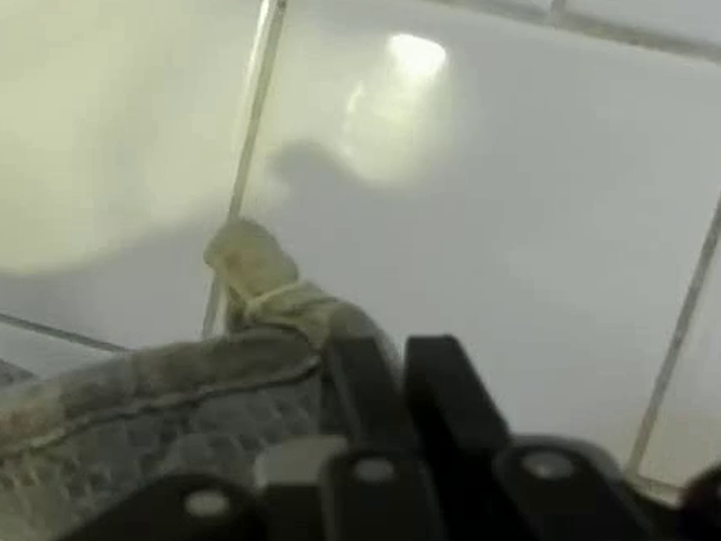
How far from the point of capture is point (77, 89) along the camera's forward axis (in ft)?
0.989

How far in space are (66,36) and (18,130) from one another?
28mm

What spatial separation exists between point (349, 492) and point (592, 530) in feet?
0.077

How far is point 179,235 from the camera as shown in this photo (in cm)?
30.8

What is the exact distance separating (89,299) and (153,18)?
2.97 inches

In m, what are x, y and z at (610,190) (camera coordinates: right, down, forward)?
(0.059, -0.019, 0.300)

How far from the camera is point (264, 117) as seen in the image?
0.985ft

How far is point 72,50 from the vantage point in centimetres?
29.9

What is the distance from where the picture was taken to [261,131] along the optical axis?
301 mm

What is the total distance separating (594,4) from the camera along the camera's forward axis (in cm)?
29.0

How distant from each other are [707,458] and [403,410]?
18.6 centimetres

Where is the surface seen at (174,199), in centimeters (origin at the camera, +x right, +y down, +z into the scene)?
(-4.8, -1.8, 30.6)

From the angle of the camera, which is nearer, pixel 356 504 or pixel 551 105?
pixel 356 504

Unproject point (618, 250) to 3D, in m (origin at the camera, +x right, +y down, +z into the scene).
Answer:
(0.061, -0.005, 0.303)

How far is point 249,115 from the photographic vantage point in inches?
11.82

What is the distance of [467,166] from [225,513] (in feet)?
0.630

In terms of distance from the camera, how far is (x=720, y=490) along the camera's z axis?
13.0 cm

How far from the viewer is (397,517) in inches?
4.70

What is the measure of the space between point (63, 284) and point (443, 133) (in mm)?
106

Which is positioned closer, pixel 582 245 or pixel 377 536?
pixel 377 536
